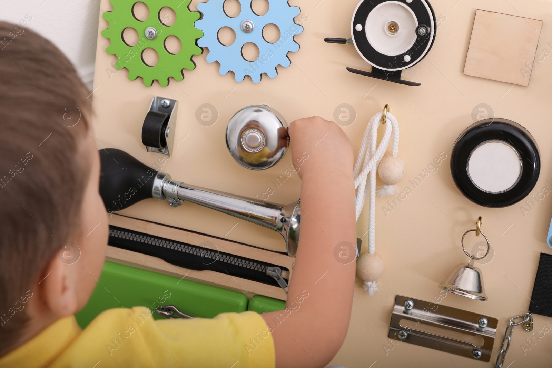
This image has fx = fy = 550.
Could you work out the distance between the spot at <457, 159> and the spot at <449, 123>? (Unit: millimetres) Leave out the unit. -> 34
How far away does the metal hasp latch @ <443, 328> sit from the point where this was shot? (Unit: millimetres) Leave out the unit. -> 485
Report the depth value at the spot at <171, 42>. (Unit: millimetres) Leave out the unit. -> 514
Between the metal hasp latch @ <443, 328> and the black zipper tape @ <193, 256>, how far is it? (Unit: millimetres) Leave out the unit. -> 237
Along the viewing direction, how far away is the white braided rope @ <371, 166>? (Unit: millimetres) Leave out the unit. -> 468
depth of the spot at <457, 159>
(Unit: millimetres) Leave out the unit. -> 452
